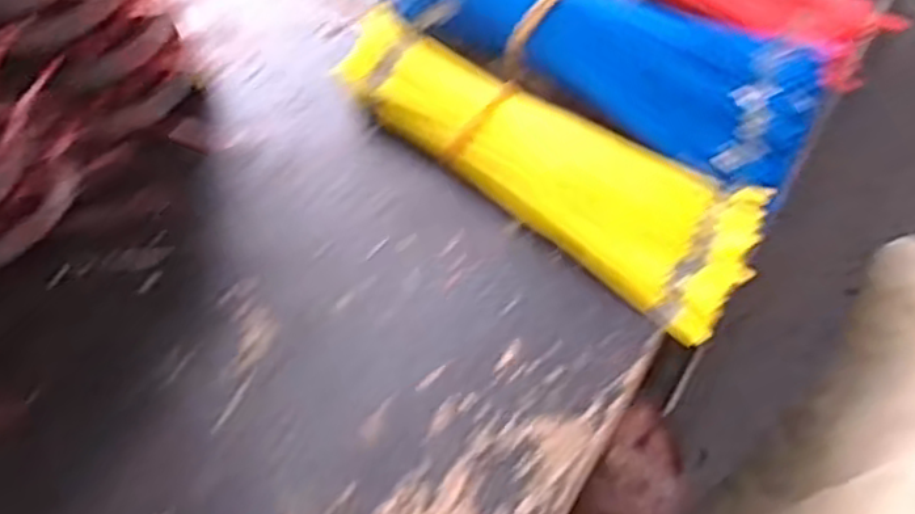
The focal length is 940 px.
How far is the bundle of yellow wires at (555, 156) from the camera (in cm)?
48.7
